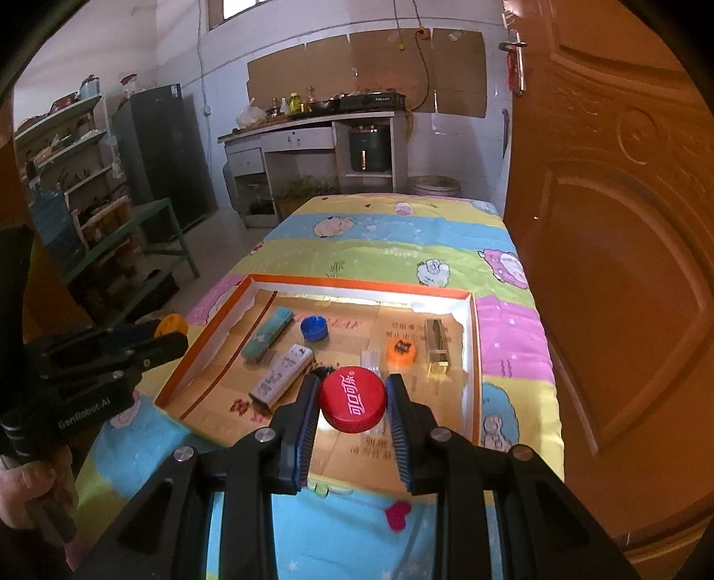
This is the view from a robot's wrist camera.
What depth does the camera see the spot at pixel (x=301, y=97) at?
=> 1.565 metres
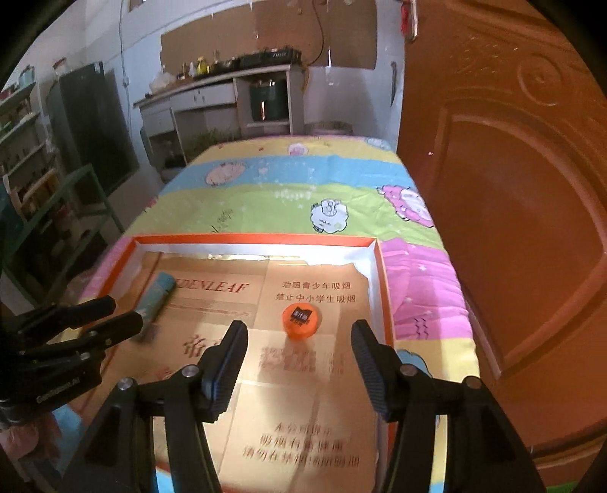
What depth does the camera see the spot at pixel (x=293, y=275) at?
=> 0.233 metres
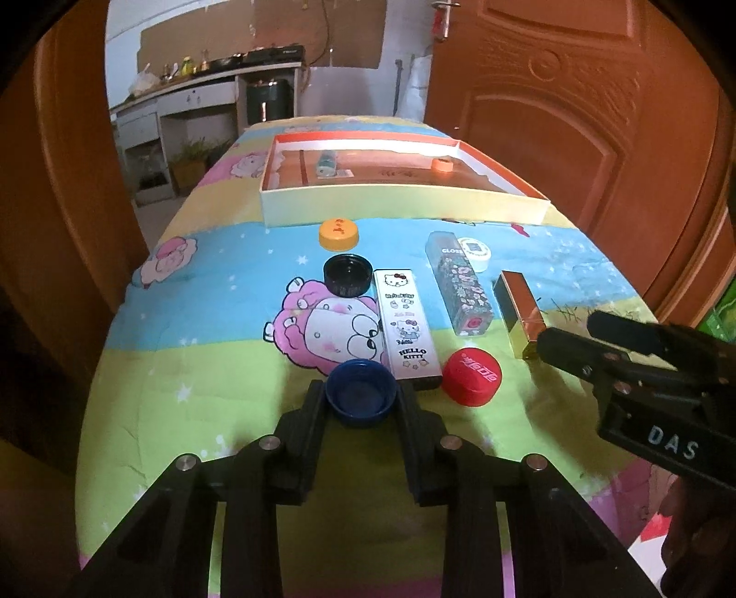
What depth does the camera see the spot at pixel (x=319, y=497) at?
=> 0.095 metres
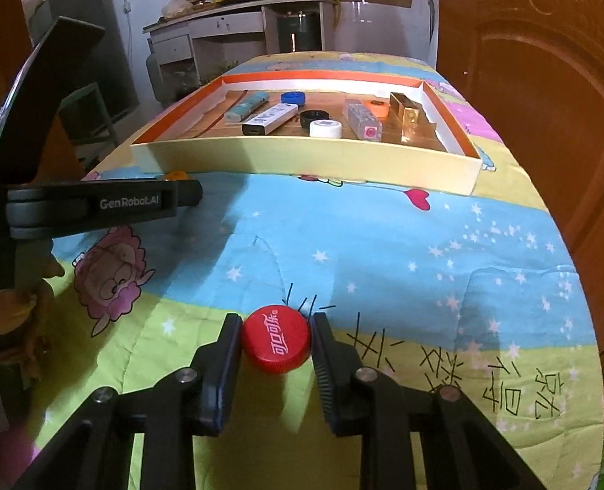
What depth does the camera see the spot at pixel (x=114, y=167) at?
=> 0.255 metres
